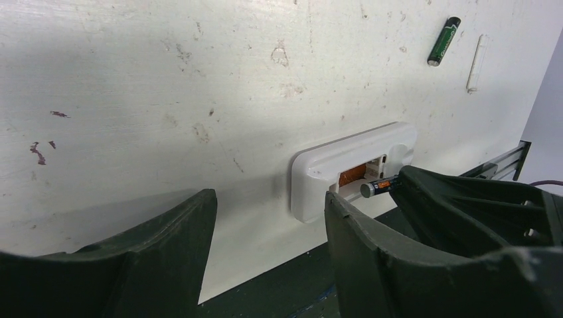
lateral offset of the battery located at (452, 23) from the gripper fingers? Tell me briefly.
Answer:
Probably 15.2 cm right.
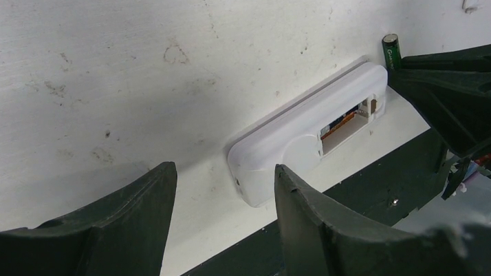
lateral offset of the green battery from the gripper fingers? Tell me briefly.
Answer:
Probably 12.0 cm right.
